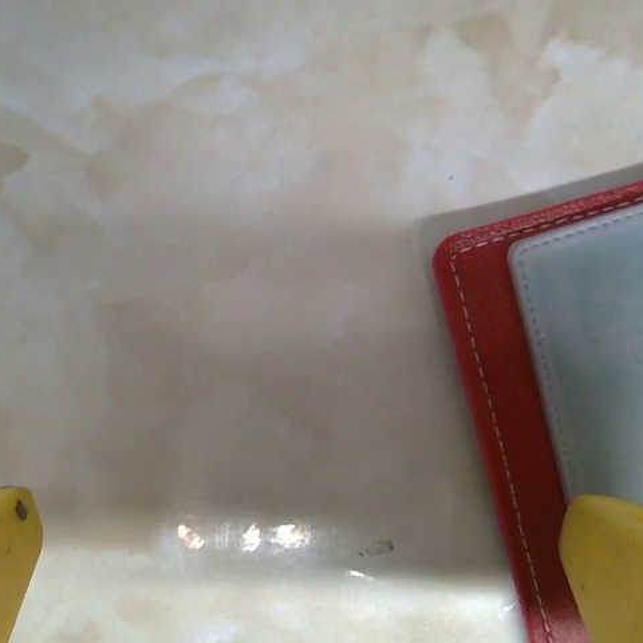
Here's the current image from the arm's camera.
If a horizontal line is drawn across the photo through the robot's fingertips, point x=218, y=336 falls above it.
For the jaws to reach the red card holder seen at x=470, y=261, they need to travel 32mm to the right, 39mm up and 26mm forward.
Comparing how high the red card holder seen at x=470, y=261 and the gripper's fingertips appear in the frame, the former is higher.
